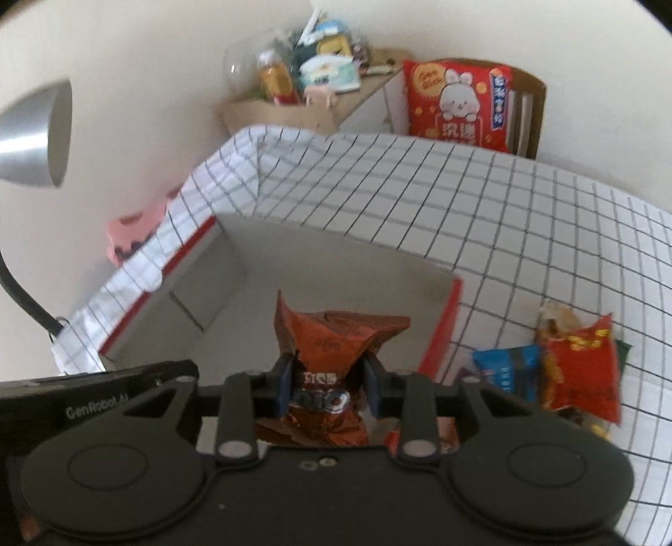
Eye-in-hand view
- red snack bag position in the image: (582,370)
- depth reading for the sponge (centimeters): not in frame
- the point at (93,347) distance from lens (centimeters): 37.5
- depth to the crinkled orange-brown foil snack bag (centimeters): 12.1
